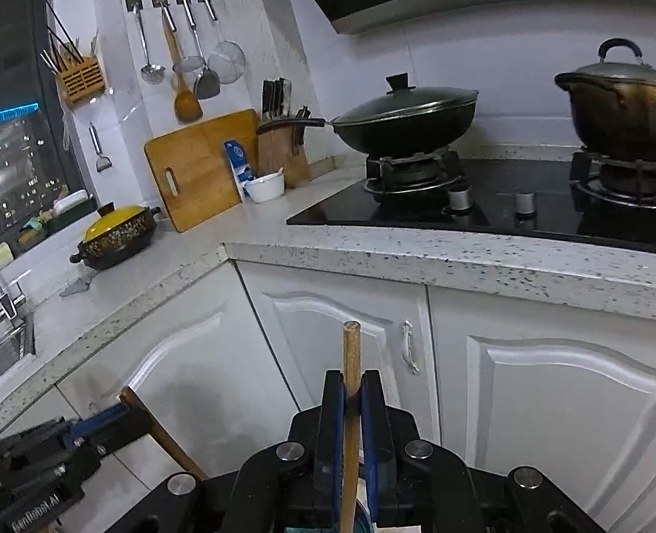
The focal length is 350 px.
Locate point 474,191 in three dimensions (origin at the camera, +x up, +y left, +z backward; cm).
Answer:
(13.7, -25.9, -57.5)

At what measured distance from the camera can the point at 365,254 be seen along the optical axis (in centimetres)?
47.6

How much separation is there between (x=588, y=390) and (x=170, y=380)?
2.493 ft

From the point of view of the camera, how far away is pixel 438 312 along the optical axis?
476mm

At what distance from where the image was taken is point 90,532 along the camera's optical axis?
471mm

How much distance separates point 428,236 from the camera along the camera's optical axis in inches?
18.41

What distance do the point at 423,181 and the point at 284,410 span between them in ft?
2.329

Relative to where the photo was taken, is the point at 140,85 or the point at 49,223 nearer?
the point at 140,85

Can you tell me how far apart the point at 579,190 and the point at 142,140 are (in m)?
1.121

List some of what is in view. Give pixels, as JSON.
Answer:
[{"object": "thin light wooden stick", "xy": [351, 435]}]

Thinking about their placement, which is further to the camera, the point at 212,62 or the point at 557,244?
the point at 212,62

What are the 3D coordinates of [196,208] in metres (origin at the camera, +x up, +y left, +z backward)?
(0.171, 0.382, -0.957)

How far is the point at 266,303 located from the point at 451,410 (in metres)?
0.452

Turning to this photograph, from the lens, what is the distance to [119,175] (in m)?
1.007

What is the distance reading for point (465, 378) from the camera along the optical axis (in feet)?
1.640

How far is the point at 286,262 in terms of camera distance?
60.2 cm

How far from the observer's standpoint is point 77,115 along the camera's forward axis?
0.851 m

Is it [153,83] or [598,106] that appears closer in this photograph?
[598,106]
